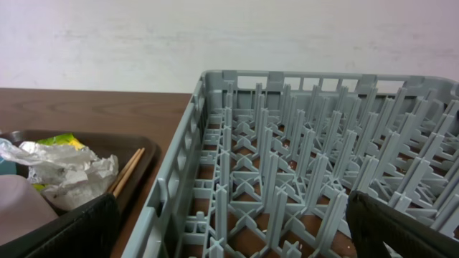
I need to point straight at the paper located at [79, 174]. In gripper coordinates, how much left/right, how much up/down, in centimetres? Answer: 18.4 cm to the left and 10.0 cm down.
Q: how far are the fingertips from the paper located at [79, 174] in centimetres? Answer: 26.5 cm.
